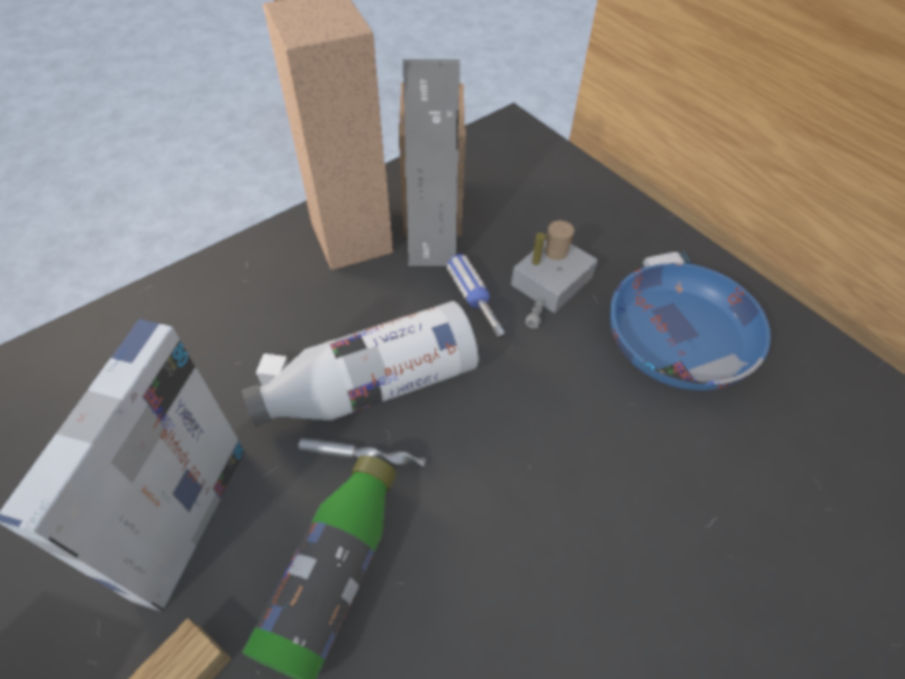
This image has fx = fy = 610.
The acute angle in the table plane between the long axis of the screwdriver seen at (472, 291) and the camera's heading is 26 deg.
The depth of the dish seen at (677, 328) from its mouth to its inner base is 2.2 centimetres.
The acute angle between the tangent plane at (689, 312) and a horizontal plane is 0 deg.
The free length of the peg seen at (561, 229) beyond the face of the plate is 2.7 centimetres.
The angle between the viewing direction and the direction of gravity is 37 deg.
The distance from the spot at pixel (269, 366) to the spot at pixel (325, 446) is 8.6 centimetres.
